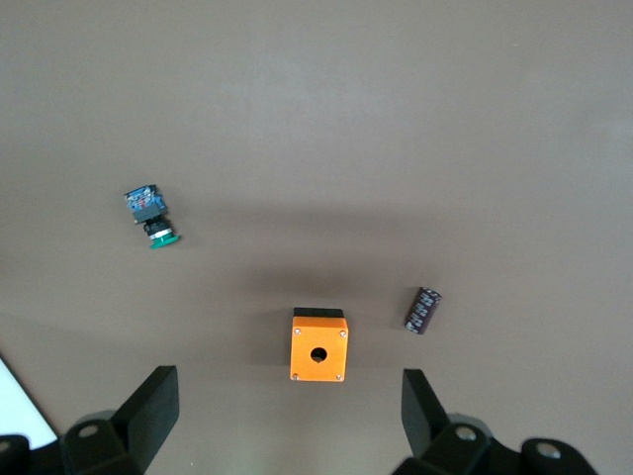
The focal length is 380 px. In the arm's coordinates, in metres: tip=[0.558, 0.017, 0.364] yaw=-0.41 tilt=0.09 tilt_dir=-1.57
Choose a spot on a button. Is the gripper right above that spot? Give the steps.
Button: pixel (151, 218)
Where the gripper would land: (298, 229)
Error right in the picture ≈ -0.186 m
Error up in the picture ≈ 0.023 m
Picture right, in the arm's axes = (cos(yaw), sin(yaw)) = (cos(-0.41), sin(-0.41)) = (0.917, -0.399)
Picture up, in the arm's axes = (-sin(yaw), cos(yaw)) = (0.399, 0.917)
Move = error right × picture right + error up × picture up = -0.186 × (0.917, -0.399) + 0.023 × (0.399, 0.917) = (-0.161, 0.095) m
New position = tip + move = (0.558, 0.017) + (-0.161, 0.095) = (0.397, 0.112) m
Distance to move = √((-0.161)² + 0.095²) = 0.187 m
Lined up (within 0.02 m)? 0.187 ≥ 0.02, so no
